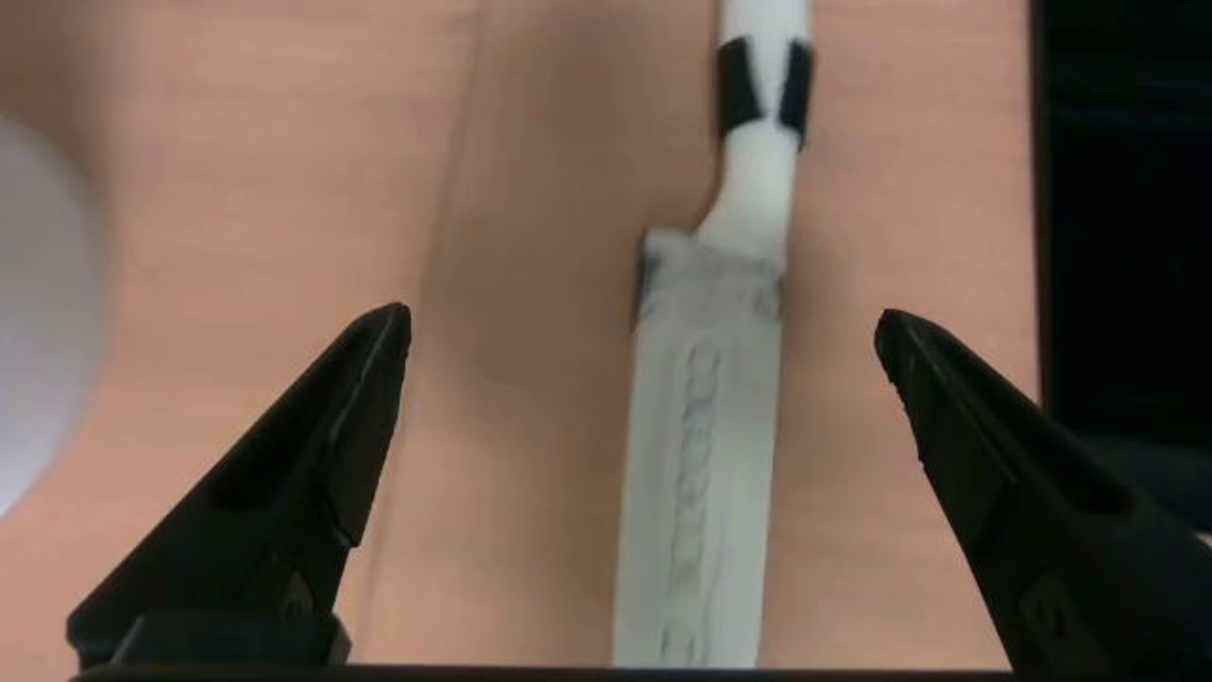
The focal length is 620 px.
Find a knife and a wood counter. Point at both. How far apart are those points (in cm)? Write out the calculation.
Knife: pixel (705, 472), depth ≈ 18.5 cm
Wood counter: pixel (285, 154), depth ≈ 23.2 cm
Difference in the image plane ≈ 18.6 cm
Depth difference = 23.2 - 18.5 = 4.7 cm
Distance = √(difference in the image plane² + depth difference²) = √(18.6² + 4.7²) = 19.2 cm
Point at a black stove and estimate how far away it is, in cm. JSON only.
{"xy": [1127, 190], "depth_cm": 21.7}
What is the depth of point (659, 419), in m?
0.19
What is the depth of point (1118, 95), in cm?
22.5
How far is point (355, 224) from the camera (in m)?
0.23
